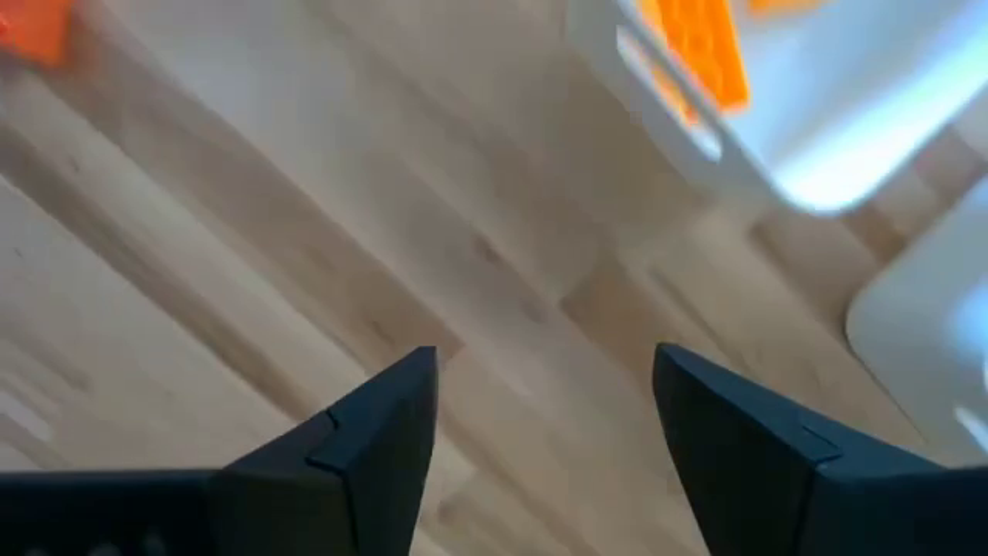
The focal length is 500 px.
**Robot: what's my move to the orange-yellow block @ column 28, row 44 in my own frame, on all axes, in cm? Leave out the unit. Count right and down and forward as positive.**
-21.6, -7.5, 14.0

